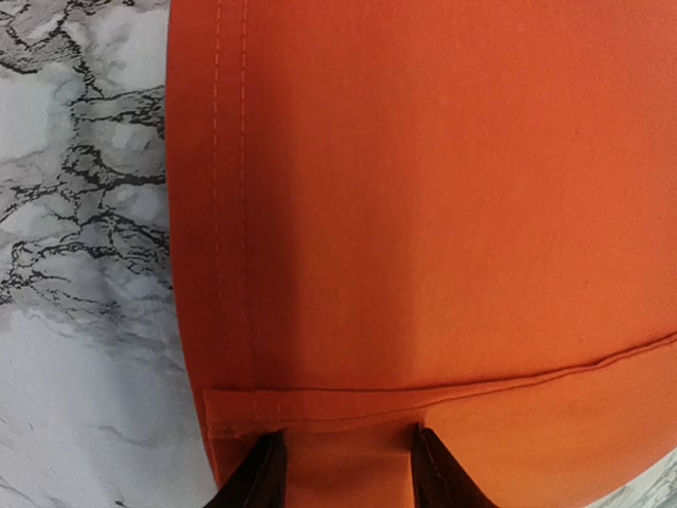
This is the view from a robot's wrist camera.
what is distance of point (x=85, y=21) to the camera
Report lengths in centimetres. About 5.8 cm.
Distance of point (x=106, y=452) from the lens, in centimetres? About 8.6 cm.
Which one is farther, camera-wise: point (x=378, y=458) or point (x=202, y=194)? Point (x=378, y=458).
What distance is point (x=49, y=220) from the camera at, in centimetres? About 6.9 cm.
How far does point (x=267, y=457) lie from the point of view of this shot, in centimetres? About 7.6 cm.
